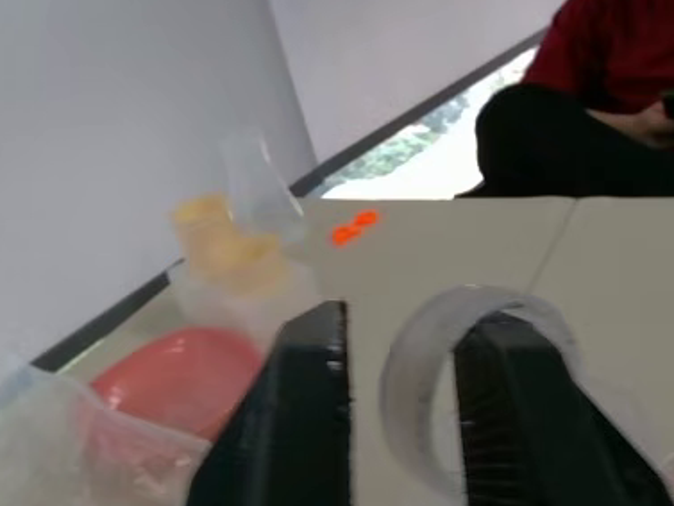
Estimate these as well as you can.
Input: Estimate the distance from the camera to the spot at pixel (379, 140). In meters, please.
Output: 1.261 metres
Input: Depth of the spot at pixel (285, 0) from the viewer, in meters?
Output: 1.065 metres
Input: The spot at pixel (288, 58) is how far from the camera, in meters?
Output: 1.078 metres
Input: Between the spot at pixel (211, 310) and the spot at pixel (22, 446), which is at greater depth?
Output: the spot at pixel (211, 310)
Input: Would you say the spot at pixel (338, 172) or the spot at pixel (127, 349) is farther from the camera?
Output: the spot at pixel (338, 172)
